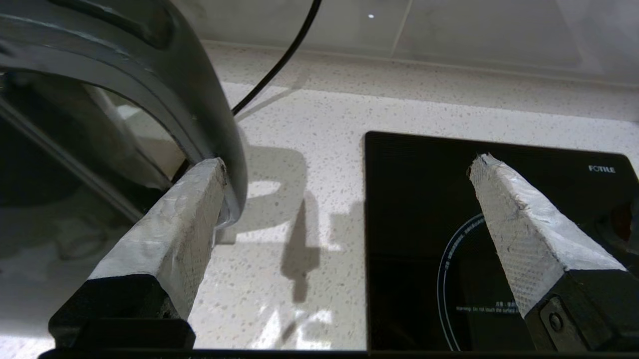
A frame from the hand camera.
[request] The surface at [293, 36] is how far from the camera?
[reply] about 31.7 cm
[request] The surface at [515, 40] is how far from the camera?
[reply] about 32.8 cm
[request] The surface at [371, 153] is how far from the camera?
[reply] about 36.3 cm
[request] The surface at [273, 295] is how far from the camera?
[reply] about 28.9 cm
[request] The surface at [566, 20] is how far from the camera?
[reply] about 31.0 cm
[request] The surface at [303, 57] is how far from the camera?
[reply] about 33.7 cm
